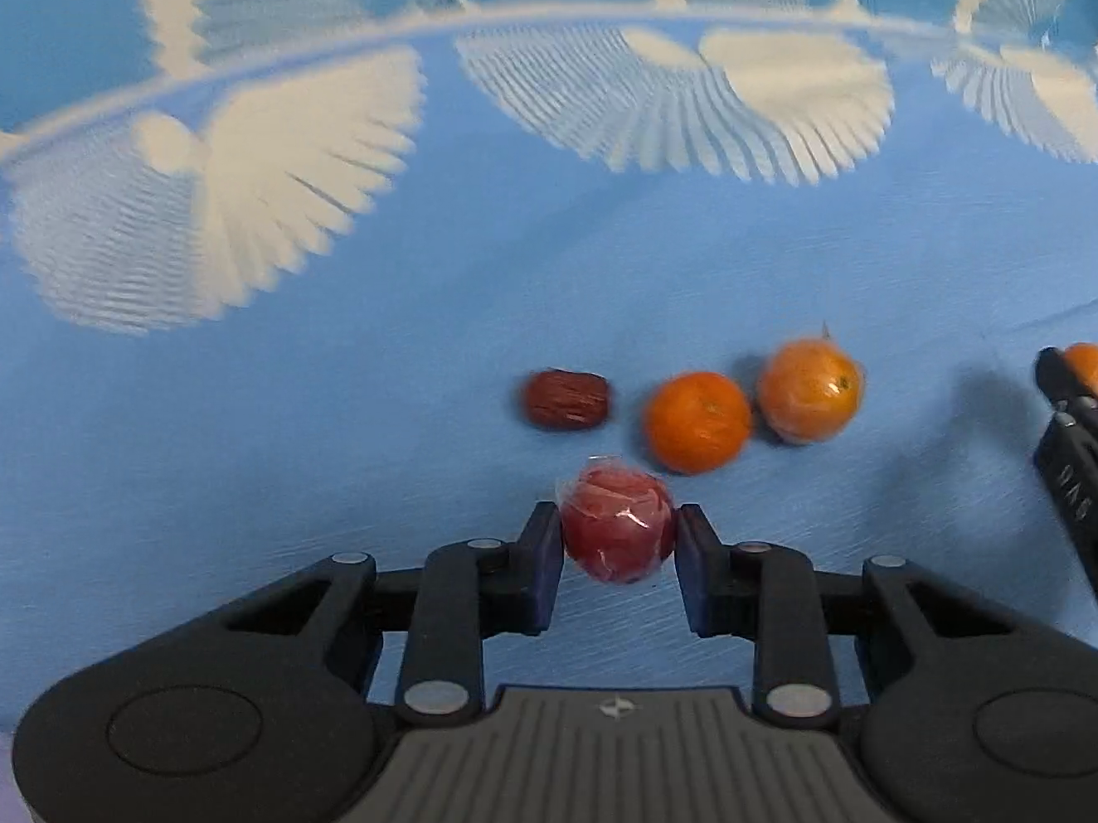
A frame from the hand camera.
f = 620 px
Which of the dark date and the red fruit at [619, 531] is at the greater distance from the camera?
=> dark date
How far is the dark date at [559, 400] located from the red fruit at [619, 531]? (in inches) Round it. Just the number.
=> 3
